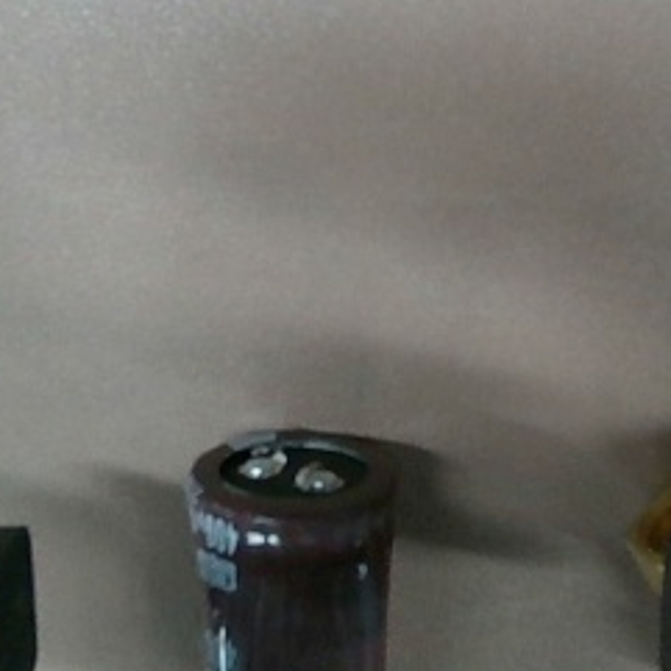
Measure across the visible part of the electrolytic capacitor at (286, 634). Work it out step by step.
True size ≈ 2.4 cm
Endpoints: (204, 634), (385, 634)
Size in the image = 385 − 204 = 181 px
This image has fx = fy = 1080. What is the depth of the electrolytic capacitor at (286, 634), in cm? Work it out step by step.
Distance = focal length × true size / size in the image = 1080 × 2.4 / 181 = 14.3 cm
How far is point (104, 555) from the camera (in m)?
0.170
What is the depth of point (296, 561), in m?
0.137
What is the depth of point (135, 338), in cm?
16.5
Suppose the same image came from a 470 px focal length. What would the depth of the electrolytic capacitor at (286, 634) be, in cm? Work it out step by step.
Distance = focal length × true size / size in the image = 470 × 2.4 / 181 = 6.2 cm
